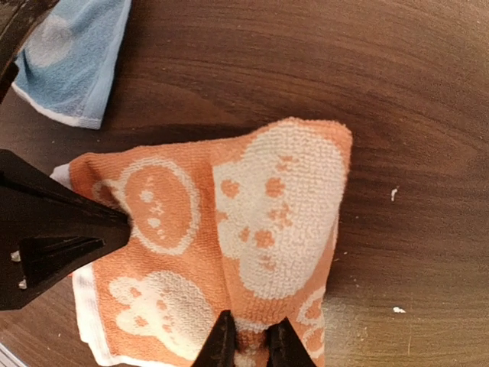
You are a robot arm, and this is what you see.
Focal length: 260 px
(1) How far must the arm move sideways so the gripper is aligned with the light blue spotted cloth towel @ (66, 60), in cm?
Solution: Left by 13.7 centimetres
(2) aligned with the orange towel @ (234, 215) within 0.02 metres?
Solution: No
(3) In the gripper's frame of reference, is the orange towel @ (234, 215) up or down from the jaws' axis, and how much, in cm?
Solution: Up by 4.0 centimetres
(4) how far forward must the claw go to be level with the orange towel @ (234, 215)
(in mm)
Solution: 14 millimetres
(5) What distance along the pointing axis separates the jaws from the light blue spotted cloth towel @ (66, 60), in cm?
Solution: 10.6 centimetres
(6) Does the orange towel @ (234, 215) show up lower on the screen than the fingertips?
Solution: No
